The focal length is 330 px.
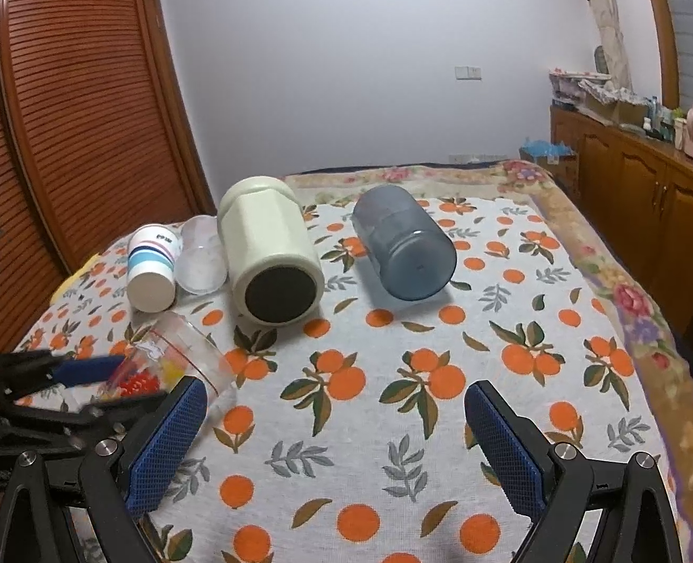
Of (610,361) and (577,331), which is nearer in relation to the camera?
(610,361)

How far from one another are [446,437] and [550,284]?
0.172 meters

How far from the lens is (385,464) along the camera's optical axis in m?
0.152

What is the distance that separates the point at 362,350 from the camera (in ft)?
0.731

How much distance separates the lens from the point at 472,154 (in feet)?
6.471

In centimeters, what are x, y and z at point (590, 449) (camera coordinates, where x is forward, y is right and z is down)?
(12.7, 14.1, 9.5)

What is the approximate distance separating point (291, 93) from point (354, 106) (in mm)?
426

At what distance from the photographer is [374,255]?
0.853 feet

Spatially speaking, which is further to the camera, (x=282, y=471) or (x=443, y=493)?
(x=282, y=471)

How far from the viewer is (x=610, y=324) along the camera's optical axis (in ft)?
0.638

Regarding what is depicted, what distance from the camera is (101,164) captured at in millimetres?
778

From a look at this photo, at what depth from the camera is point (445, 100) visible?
1.782 m

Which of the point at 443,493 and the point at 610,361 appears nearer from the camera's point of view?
the point at 443,493

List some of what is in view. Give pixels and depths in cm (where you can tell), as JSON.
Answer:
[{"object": "wooden sideboard", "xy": [661, 202]}, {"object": "cup", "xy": [171, 366], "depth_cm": 15.2}, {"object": "slatted wardrobe", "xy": [55, 97]}]

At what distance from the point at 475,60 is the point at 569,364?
2.124m

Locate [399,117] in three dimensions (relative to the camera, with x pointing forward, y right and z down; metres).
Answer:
(1.897, 0.349, -1.062)

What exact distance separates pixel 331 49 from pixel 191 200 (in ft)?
4.292

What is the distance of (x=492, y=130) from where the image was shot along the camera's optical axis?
6.041 feet
